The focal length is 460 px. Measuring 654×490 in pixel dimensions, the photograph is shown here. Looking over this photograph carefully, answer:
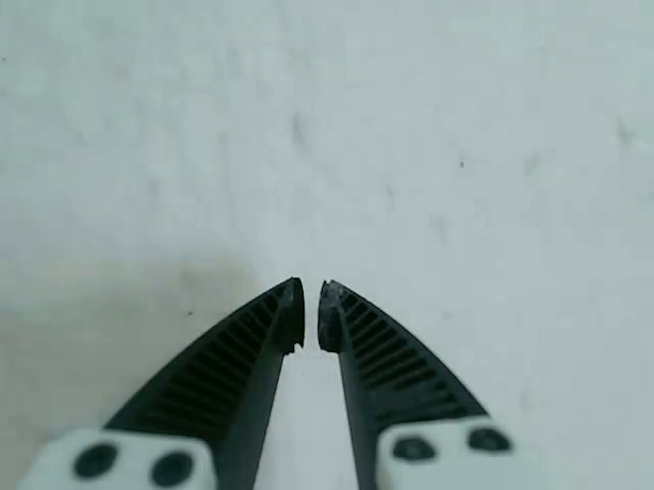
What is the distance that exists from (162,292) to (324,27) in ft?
0.360

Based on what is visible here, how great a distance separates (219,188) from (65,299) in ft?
0.179

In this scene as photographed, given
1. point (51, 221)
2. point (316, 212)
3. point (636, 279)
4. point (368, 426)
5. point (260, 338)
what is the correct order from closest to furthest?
point (368, 426)
point (260, 338)
point (51, 221)
point (316, 212)
point (636, 279)

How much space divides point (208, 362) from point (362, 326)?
36 mm

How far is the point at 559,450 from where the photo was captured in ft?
0.606

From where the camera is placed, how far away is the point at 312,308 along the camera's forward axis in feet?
0.512

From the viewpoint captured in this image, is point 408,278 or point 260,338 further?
point 408,278

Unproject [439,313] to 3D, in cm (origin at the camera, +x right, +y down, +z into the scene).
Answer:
(4.4, 2.9, 17.3)

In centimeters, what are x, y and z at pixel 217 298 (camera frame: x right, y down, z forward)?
(-3.3, 1.9, 14.6)

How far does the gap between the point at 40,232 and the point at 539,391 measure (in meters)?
0.185

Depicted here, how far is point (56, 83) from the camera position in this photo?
0.448 ft

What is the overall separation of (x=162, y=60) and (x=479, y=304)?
0.142m

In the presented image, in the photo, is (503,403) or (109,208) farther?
(503,403)

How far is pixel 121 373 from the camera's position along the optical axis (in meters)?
0.133

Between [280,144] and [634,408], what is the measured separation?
0.189 metres

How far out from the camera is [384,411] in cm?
8.4

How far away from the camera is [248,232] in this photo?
0.497 feet

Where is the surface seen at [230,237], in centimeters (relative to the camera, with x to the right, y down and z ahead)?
(-2.9, 0.0, 14.9)

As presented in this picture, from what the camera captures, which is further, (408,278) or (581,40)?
(581,40)

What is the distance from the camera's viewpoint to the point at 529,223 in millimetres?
193

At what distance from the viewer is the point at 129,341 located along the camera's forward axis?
0.135 meters

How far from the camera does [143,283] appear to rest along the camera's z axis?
0.139m

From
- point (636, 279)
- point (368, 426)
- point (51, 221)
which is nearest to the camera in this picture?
point (368, 426)
